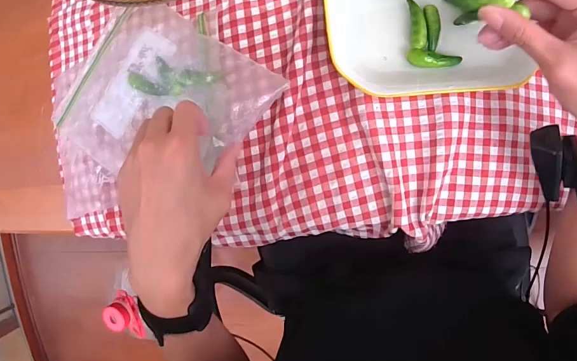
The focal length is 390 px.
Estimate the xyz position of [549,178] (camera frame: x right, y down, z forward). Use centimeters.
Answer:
(21.8, -0.1, 27.5)

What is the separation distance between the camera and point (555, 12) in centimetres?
20.4

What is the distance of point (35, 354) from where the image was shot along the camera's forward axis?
142.0cm

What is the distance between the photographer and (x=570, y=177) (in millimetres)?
253

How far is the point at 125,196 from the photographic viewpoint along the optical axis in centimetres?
27.5

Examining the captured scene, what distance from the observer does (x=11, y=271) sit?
140.3 cm

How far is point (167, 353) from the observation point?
331 millimetres

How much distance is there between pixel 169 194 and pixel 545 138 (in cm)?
28.9

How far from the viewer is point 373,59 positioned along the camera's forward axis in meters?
0.33

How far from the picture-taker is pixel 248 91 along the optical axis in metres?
0.36

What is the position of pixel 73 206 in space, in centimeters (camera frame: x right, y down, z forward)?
(-24.7, 3.0, 39.6)

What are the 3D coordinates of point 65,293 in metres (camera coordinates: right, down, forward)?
(-1.062, 0.529, 1.566)

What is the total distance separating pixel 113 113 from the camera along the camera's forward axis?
377mm
